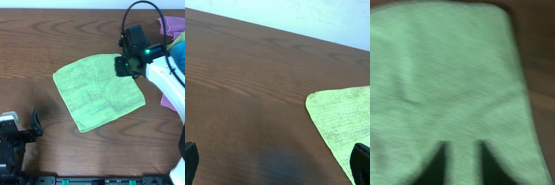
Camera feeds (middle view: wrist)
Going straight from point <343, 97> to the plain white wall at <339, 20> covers 32.9 cm.
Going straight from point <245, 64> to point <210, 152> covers 22.4 cm.
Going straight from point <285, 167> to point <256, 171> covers 4.3 cm.
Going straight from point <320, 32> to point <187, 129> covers 53.4 cm.
